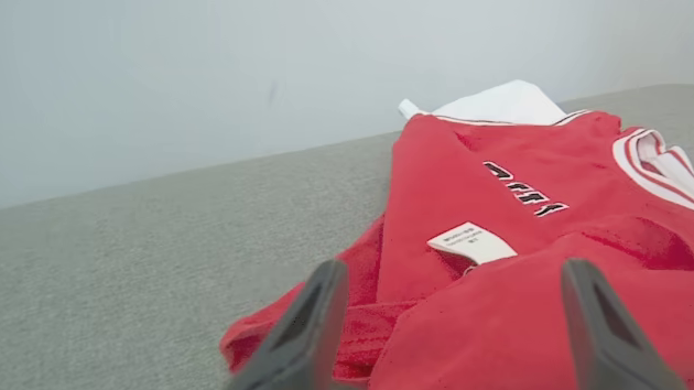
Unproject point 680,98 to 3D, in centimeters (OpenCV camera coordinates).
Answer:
(34.9, -10.6, 51.7)

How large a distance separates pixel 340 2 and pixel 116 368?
0.432 m

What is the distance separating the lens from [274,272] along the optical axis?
271mm

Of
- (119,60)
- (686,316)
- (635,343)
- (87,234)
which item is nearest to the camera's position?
(635,343)

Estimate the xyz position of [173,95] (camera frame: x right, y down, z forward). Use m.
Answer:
(-0.155, -0.089, 0.533)

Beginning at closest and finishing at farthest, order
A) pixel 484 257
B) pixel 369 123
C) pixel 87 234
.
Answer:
pixel 484 257
pixel 87 234
pixel 369 123

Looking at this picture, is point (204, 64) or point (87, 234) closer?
point (87, 234)

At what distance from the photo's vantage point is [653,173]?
318 mm

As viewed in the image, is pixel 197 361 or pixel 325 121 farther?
pixel 325 121

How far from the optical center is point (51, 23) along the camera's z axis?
0.478 meters

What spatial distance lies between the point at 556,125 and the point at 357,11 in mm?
257

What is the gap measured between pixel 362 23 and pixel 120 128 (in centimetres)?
25.2

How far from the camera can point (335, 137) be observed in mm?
609

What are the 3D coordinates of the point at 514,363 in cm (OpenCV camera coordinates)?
(5.4, 5.4, 16.1)

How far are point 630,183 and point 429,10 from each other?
1.155ft

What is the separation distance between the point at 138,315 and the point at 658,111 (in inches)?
18.52

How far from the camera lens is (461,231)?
23.7 centimetres

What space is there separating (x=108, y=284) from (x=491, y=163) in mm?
234

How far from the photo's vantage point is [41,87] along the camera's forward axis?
1.613 feet

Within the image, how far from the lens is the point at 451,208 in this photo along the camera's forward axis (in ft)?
0.849

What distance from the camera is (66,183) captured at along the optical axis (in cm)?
52.6

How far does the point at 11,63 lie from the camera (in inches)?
18.82

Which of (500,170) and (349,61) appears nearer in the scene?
(500,170)
